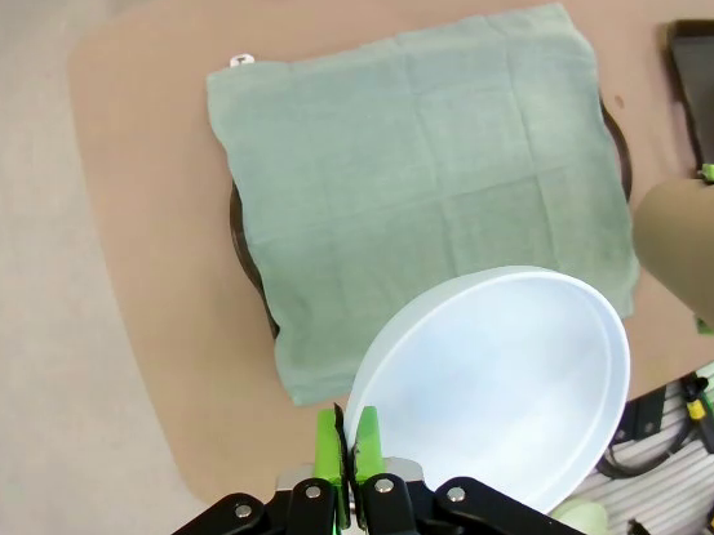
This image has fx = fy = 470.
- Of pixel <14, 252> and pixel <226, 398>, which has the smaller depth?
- pixel <226, 398>
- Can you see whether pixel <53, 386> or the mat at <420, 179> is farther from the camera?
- pixel <53, 386>
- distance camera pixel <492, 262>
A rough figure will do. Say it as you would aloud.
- forty-nine centimetres
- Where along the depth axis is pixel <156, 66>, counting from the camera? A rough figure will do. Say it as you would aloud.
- forty-three centimetres
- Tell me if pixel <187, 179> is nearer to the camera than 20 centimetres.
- nope
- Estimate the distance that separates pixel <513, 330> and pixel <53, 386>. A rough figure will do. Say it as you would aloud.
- one hundred six centimetres
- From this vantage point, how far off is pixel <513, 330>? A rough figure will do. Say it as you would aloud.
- sixteen centimetres
